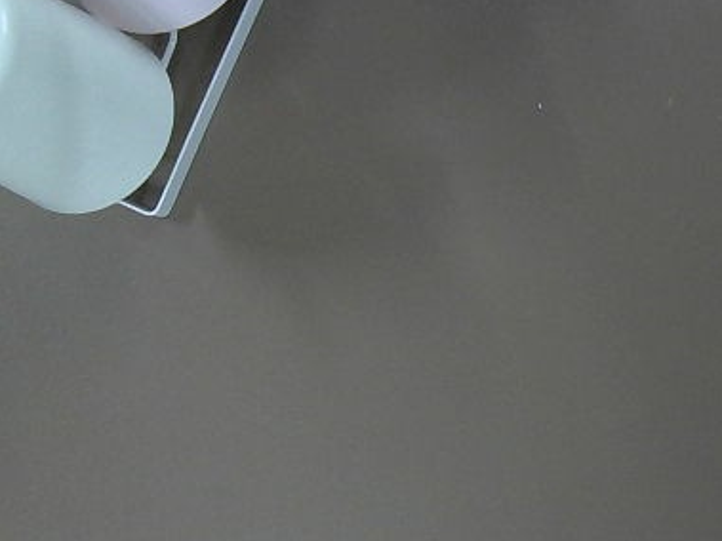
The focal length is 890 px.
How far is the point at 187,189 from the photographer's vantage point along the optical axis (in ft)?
1.409

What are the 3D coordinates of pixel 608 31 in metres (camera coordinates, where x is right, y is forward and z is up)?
(0.113, 0.395, 0.109)

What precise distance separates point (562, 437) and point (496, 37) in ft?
0.613

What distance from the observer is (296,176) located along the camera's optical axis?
0.421 m

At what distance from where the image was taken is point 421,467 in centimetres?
41.2

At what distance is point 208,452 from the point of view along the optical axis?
42.9 centimetres

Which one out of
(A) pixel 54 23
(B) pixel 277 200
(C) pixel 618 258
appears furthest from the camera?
(B) pixel 277 200

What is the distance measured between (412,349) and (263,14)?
0.563 ft

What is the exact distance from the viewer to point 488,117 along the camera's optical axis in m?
0.405

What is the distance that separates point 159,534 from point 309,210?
170 millimetres

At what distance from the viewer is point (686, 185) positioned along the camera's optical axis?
390 millimetres

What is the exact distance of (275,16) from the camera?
0.421 meters

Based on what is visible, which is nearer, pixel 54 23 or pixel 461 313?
pixel 54 23

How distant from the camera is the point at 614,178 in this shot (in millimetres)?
396

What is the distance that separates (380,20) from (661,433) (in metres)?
0.231

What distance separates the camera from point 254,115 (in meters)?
0.424

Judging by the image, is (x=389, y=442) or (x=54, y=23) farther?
(x=389, y=442)

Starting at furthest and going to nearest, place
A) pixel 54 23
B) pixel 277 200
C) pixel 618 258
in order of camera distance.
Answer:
pixel 277 200 > pixel 618 258 > pixel 54 23

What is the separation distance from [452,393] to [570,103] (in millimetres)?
144

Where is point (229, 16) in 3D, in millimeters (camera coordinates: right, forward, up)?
(-60, 421, 118)

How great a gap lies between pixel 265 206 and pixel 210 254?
0.114 feet

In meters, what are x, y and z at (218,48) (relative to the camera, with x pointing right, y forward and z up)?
(-0.066, 0.422, 0.103)
